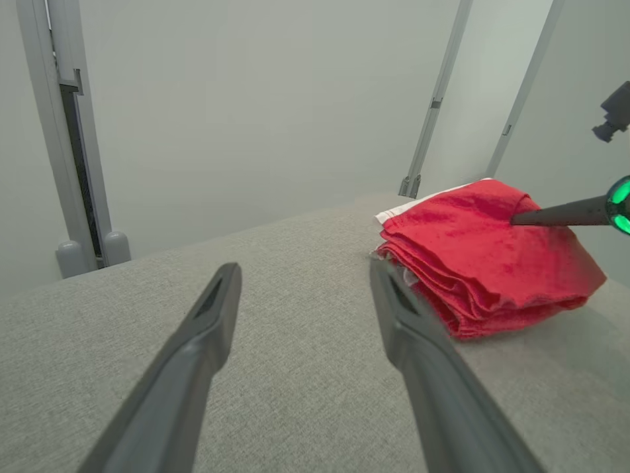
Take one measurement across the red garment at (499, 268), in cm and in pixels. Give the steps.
Real size ≈ 14.7 cm
Endpoints: (434, 196), (544, 318)
Apparent size = √((544 - 434)² + (318 - 196)²) = 164 px
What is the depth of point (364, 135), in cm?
91.0
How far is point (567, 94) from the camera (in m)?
0.857
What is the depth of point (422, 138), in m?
1.098
